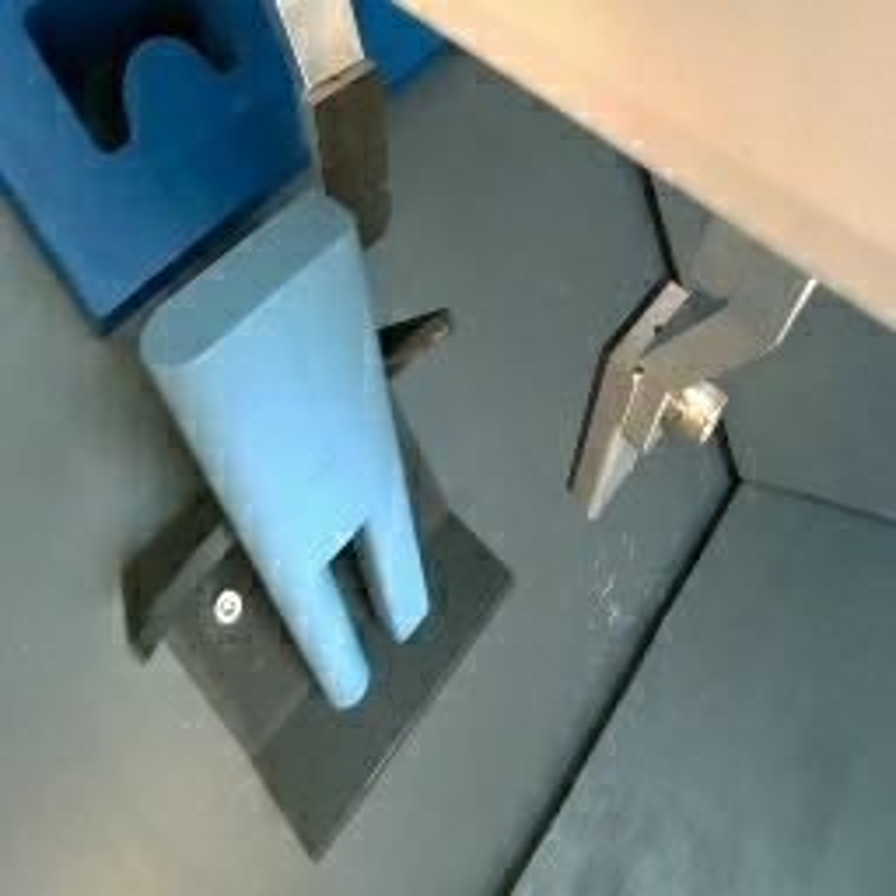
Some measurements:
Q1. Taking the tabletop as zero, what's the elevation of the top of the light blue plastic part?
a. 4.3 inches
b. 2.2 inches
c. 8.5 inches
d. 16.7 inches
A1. a.

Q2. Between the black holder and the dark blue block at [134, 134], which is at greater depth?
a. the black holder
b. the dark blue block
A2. a.

